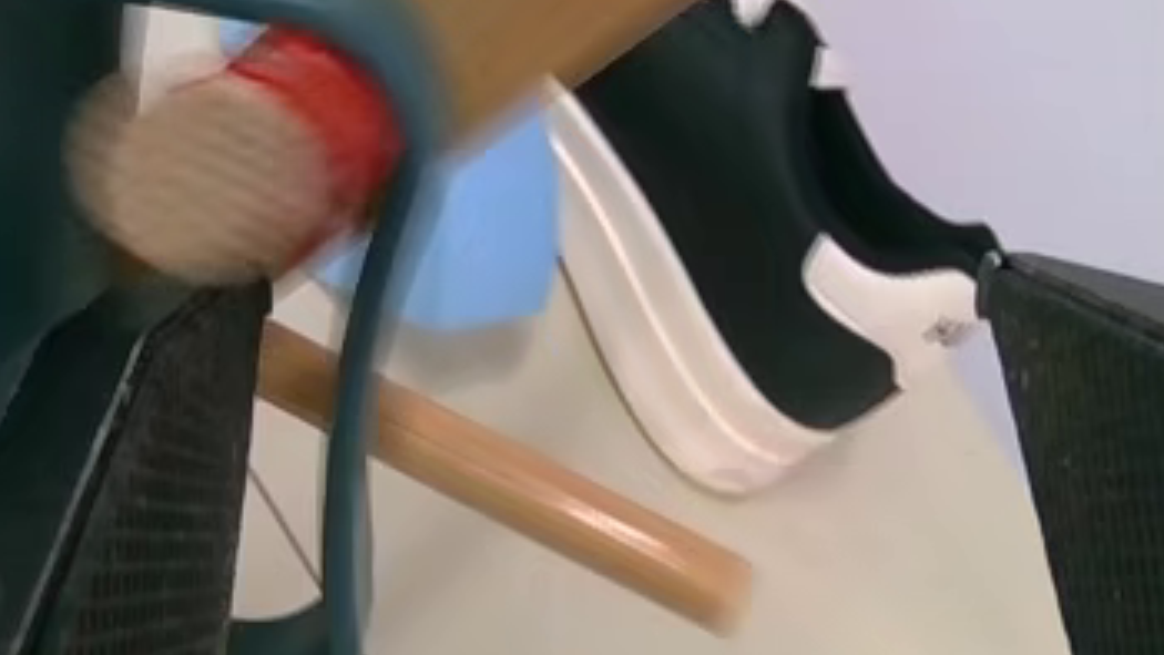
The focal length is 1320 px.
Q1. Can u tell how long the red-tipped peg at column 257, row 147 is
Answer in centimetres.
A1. 2.2 cm

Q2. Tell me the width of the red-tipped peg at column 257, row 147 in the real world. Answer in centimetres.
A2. 1.5 cm

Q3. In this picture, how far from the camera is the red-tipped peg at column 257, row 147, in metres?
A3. 0.088 m

